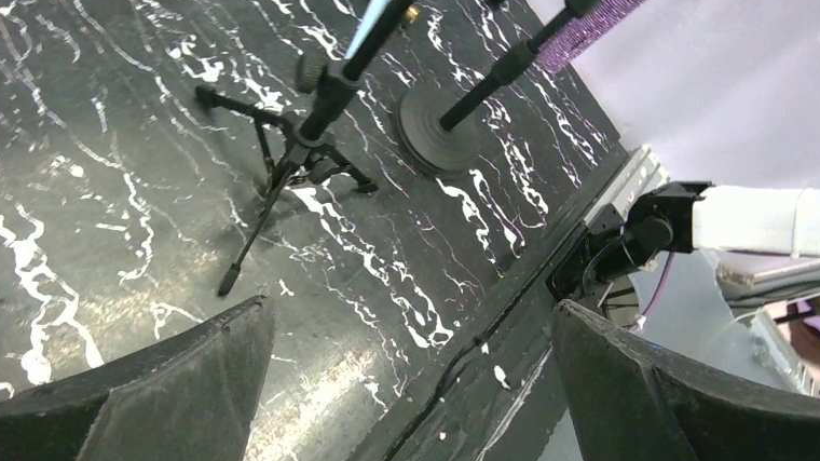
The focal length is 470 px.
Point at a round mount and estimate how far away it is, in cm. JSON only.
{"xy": [438, 149], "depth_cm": 49.1}
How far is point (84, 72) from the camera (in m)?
0.340
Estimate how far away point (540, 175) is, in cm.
60.1
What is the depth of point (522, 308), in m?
0.512
